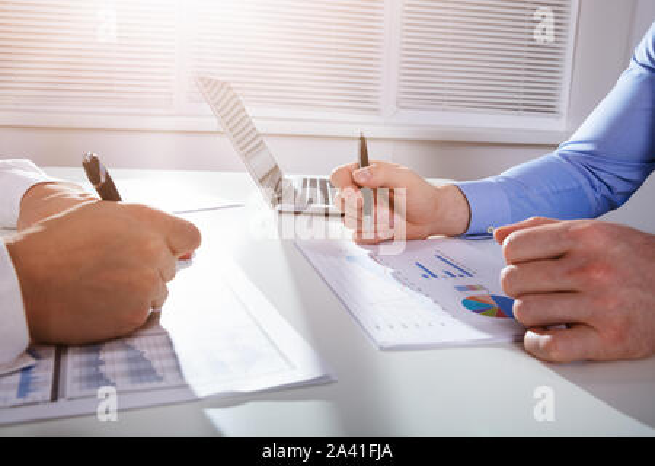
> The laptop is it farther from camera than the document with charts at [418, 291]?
Yep
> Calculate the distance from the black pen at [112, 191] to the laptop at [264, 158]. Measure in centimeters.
Roughly 38.0cm
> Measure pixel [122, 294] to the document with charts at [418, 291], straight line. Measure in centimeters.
Roughly 24.2cm
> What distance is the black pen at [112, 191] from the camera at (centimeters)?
Roughly 68.3cm
